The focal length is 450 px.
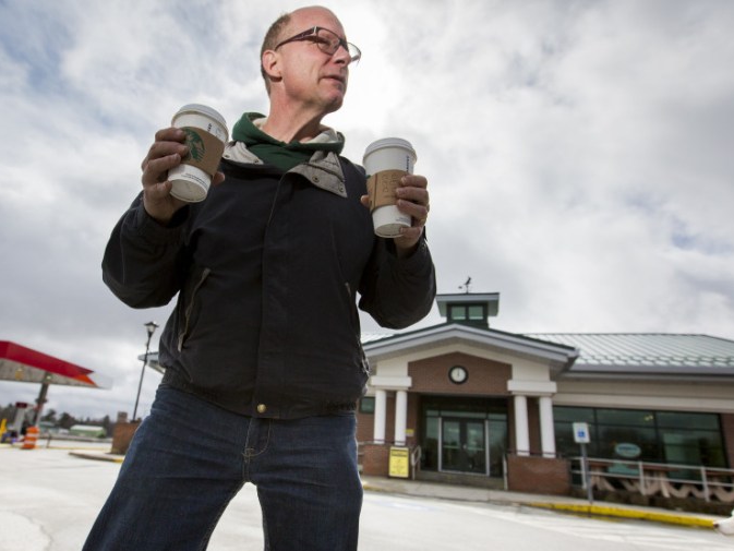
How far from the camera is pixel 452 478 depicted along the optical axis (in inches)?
700

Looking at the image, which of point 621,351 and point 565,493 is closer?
point 565,493

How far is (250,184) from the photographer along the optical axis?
5.39 ft

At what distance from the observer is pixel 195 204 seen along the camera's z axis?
1623 mm

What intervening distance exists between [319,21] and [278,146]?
60cm

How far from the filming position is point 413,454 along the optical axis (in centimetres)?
1778

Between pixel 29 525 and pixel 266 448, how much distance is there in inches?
205

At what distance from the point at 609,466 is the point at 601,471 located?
1.11 feet

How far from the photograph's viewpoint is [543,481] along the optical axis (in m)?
15.5

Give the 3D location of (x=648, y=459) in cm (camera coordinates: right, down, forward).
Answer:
(1044, 685, 1719)

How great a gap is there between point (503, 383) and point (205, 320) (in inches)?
706

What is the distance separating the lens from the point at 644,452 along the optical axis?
17267 mm

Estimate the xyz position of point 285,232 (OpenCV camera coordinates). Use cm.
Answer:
(-28, -15, 155)

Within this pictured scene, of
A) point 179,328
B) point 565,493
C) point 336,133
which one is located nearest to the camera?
point 179,328

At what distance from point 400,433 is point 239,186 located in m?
17.7

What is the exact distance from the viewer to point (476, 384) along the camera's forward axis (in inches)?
716

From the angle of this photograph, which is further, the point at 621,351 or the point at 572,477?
the point at 621,351

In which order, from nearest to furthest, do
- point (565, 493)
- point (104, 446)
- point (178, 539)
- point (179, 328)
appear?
1. point (178, 539)
2. point (179, 328)
3. point (565, 493)
4. point (104, 446)

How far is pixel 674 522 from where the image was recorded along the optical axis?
36.5 feet

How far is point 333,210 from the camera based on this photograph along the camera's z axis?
1.67 metres

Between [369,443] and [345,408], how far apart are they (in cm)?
1756

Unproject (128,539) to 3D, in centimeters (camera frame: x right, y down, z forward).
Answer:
(-65, 72, 123)

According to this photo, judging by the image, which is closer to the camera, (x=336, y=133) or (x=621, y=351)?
(x=336, y=133)
